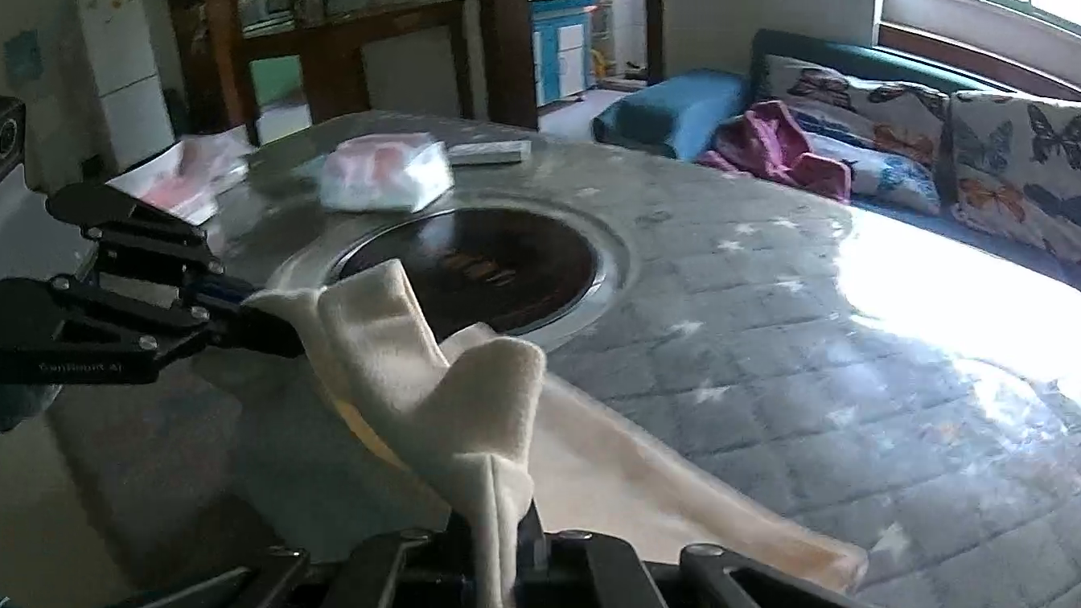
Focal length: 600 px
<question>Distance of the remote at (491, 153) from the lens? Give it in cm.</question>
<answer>71.3</answer>
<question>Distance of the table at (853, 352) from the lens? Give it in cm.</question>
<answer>37.8</answer>
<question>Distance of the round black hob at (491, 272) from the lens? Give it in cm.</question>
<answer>50.6</answer>
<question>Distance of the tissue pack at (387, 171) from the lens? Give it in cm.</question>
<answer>58.6</answer>
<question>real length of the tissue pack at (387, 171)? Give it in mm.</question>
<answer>146</answer>
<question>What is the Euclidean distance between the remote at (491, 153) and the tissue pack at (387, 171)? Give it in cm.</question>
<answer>17.8</answer>
